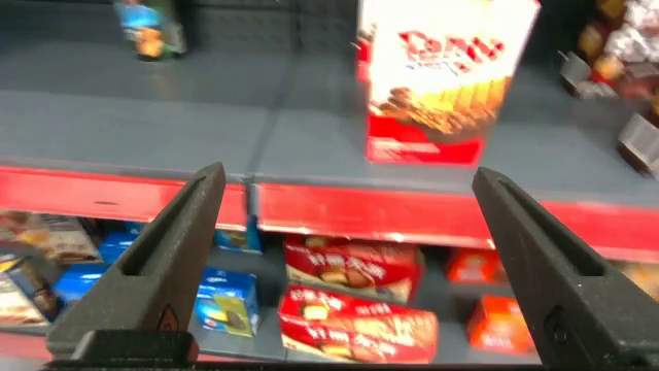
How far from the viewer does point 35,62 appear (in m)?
0.460

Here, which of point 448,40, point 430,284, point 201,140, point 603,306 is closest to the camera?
point 603,306

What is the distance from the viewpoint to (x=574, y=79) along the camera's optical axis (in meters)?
0.382

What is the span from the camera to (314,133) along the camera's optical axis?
1.079 ft

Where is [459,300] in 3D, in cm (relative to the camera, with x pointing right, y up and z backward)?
(23.7, -20.9, -60.3)

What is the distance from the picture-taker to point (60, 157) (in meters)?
0.300

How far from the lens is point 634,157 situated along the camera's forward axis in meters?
0.285

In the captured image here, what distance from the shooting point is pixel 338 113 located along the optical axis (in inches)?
13.99

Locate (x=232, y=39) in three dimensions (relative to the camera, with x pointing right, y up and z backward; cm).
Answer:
(-14.1, 21.4, -50.3)

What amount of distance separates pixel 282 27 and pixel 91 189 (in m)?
0.340

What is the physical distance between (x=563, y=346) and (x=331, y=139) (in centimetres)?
26.3

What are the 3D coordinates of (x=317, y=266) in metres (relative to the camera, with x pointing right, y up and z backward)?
(-0.016, -0.143, -0.582)

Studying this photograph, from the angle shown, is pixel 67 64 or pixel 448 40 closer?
pixel 448 40

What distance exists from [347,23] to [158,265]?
19.18 inches

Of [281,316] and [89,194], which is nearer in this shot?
[89,194]

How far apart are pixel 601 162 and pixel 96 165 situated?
442 millimetres

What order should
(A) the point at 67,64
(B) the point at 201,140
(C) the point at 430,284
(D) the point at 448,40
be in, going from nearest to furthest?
(D) the point at 448,40, (B) the point at 201,140, (A) the point at 67,64, (C) the point at 430,284

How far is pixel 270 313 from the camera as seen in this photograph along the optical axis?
1.941ft

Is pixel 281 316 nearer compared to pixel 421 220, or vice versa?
pixel 421 220

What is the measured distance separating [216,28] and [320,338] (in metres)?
0.487

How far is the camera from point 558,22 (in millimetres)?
472

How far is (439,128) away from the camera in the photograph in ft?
0.886

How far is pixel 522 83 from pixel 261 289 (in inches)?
20.54
